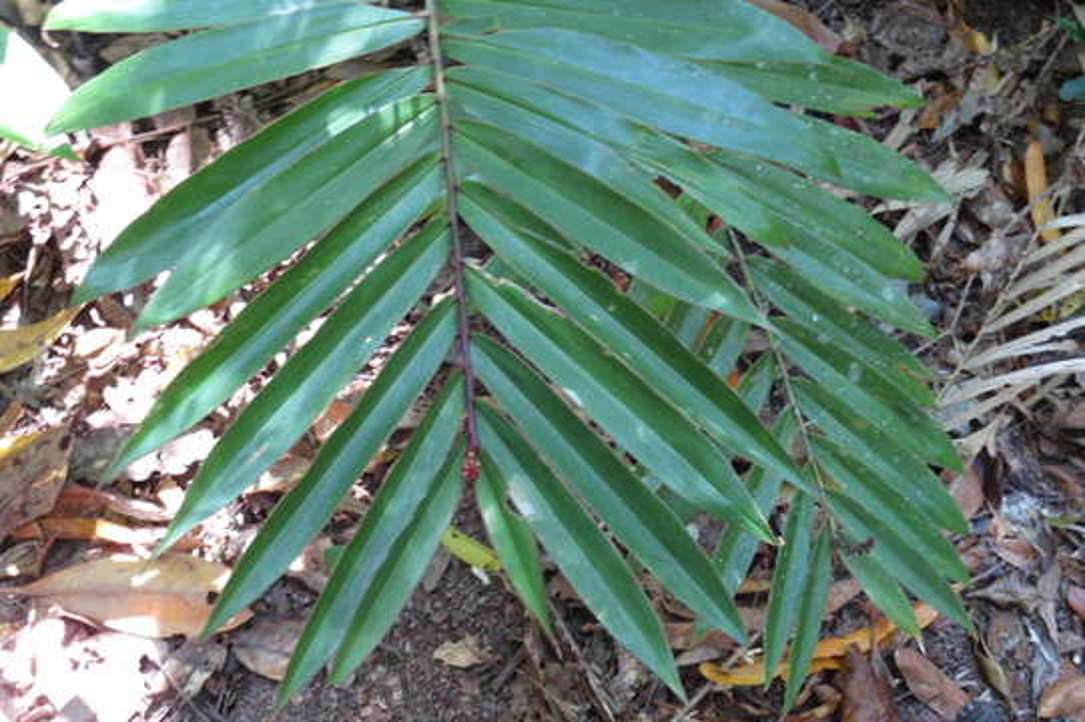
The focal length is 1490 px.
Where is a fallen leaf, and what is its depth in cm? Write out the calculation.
Pixel: (821, 652)
Endpoints: (704, 676), (937, 616)
Size in the image = √((937 − 704)² + (676 − 616)²) = 241 px
Physical size ≈ 17.3 cm
Distance from the camera = focal length × physical size ÷ size in the image = 1490 × 17.3 ÷ 241 = 107.0 cm
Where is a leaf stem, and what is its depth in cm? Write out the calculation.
Pixel: (777, 357)
Endpoints: (731, 229), (823, 492)
Size in the image = √((823 − 731)² + (492 − 229)²) = 279 px
Physical size ≈ 17.8 cm
Distance from the camera = focal length × physical size ÷ size in the image = 1490 × 17.8 ÷ 279 = 95.1 cm
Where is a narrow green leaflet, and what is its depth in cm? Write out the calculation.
Pixel: (650, 93)
Endpoints: (450, 41), (835, 161)
Size in the image = √((835 − 450)² + (161 − 41)²) = 403 px
Physical size ≈ 21.5 cm
Distance from the camera = focal length × physical size ÷ size in the image = 1490 × 21.5 ÷ 403 = 79.5 cm
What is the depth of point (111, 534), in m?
1.064
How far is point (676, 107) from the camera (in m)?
0.792
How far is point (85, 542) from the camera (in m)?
1.071
